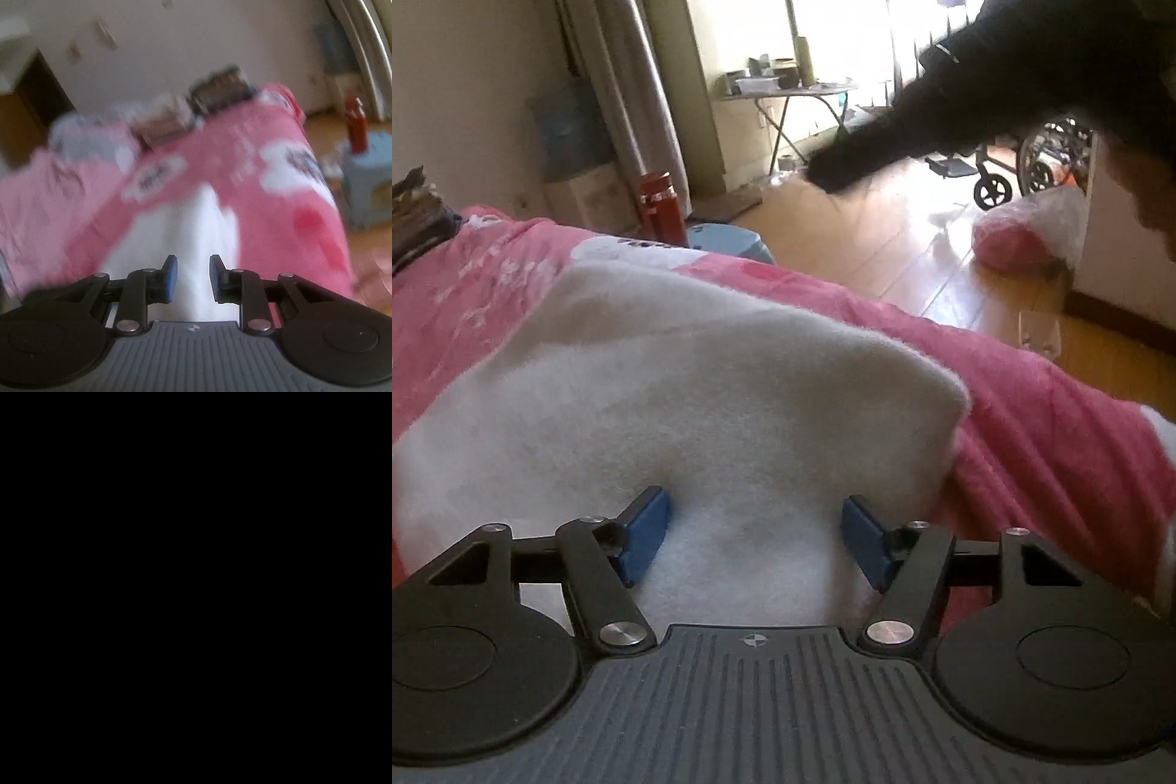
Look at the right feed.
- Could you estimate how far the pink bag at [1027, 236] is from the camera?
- 1136 millimetres.
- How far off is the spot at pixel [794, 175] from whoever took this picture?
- 2050 millimetres.
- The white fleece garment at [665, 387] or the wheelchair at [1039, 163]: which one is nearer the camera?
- The white fleece garment.
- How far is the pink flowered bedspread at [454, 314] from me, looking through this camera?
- 429 millimetres.
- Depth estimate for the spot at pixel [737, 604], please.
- 138 millimetres.
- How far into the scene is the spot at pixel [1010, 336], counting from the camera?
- 1066 millimetres.
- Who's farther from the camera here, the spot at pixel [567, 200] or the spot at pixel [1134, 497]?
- The spot at pixel [567, 200].
